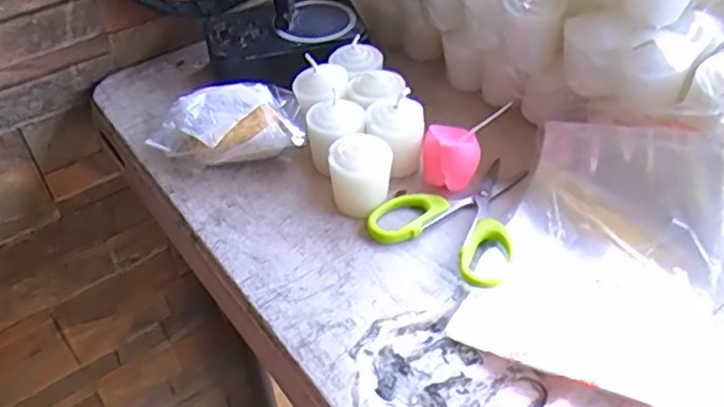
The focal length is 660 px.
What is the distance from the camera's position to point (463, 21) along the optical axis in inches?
18.04

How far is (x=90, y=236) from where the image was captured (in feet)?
2.088

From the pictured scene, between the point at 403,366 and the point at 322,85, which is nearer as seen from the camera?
the point at 403,366

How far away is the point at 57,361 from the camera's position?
708 millimetres

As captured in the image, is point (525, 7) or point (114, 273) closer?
point (525, 7)

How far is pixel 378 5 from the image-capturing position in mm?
542

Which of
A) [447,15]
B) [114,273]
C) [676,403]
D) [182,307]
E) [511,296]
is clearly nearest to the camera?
[676,403]

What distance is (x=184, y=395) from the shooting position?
876 mm

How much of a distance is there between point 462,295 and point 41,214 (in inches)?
16.41

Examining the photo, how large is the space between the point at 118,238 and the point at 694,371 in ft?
1.734

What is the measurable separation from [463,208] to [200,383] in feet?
1.973

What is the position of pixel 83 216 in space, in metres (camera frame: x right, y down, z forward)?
(-0.262, 0.013, 0.620)

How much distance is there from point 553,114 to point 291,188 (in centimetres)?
18.0

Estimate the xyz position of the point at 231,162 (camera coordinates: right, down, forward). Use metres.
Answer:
(-0.088, -0.027, 0.442)

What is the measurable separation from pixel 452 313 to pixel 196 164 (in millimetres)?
196

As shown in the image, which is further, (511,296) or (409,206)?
(409,206)

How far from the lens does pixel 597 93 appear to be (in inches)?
16.10

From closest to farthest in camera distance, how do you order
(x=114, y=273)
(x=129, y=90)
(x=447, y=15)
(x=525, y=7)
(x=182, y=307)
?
(x=525, y=7) < (x=447, y=15) < (x=129, y=90) < (x=114, y=273) < (x=182, y=307)

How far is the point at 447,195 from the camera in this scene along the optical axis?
0.418 metres

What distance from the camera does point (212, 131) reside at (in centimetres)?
42.8

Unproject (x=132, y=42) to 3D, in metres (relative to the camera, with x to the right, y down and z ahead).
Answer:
(-0.190, -0.133, 0.544)

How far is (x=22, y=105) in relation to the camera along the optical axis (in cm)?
52.5

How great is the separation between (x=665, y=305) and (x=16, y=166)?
50.4 centimetres
